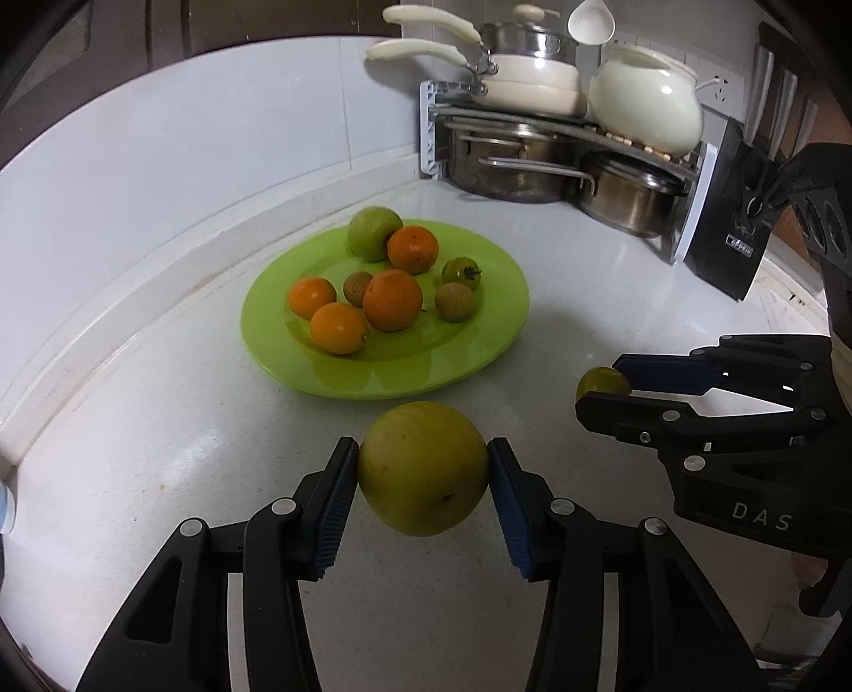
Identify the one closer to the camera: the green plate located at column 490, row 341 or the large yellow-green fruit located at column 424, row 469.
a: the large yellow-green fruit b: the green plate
a: the large yellow-green fruit
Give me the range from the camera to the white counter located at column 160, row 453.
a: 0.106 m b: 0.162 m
b: 0.162 m
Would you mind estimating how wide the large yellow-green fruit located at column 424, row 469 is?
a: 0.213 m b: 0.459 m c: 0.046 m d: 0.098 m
c: 0.046 m
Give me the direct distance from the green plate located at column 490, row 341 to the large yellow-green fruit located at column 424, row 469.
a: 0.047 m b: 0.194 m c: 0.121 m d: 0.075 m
c: 0.121 m
